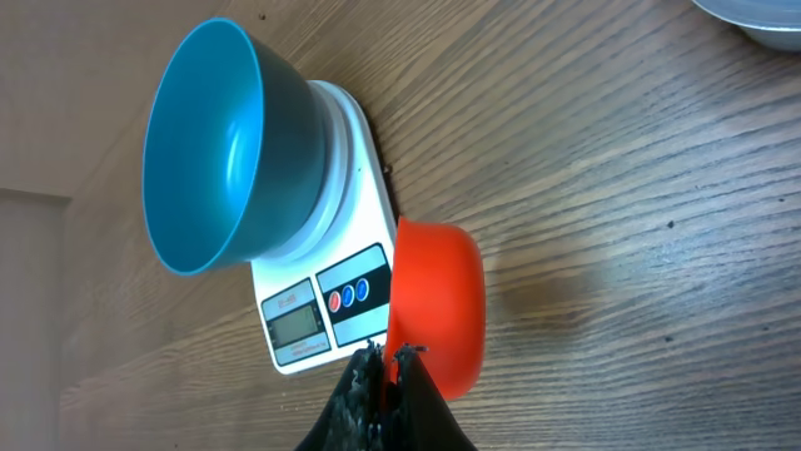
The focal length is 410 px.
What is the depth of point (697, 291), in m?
0.176
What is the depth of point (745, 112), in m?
0.171
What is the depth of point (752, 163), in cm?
16.8
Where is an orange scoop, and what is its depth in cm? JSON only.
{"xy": [438, 307], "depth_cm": 12.2}
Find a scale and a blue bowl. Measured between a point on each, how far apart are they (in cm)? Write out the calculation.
Scale: at (321, 277), depth ≈ 29.6 cm
Blue bowl: at (234, 139), depth ≈ 33.9 cm
Difference across the image ≈ 13.6 cm
Depth difference = 33.9 − 29.6 = 4.3 cm
Straight-line distance = √(difference across the image² + depth difference²) = √(13.6² + 4.3²) = 14.3 cm
